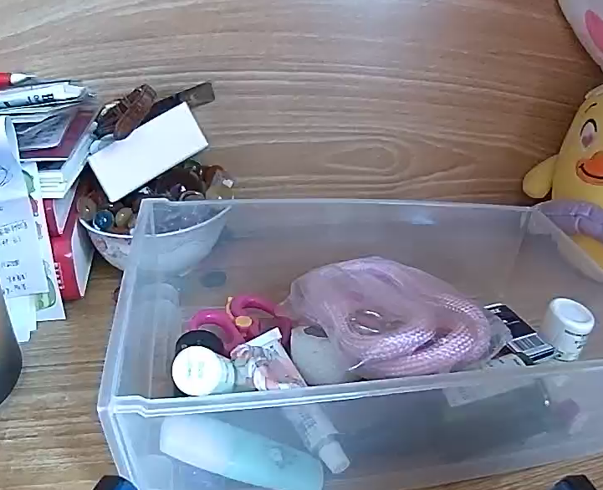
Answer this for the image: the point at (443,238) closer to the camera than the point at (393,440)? No
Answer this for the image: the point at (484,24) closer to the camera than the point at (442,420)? No
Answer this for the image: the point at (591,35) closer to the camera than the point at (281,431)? No
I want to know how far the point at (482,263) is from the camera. 13.6 inches
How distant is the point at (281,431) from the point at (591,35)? 16.6 inches
